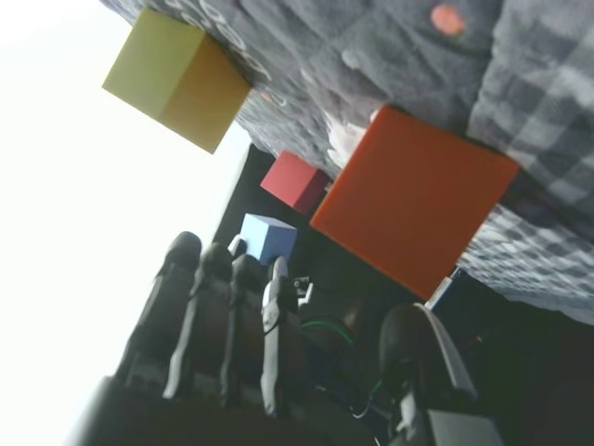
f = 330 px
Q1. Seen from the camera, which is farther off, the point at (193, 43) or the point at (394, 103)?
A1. Of the point at (193, 43) and the point at (394, 103), the one farther from the camera is the point at (193, 43).

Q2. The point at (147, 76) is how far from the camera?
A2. The point at (147, 76) is at a depth of 16.7 centimetres.

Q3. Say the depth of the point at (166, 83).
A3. The point at (166, 83) sits 16.3 centimetres from the camera.

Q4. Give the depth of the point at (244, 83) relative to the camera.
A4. The depth of the point at (244, 83) is 19.8 centimetres.

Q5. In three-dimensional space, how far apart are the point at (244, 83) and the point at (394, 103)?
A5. The real-world distance between the point at (244, 83) and the point at (394, 103) is approximately 12.7 centimetres.

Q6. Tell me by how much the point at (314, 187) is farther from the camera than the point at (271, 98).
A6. Depth-wise, the point at (314, 187) exceeds the point at (271, 98) by 23.2 centimetres.

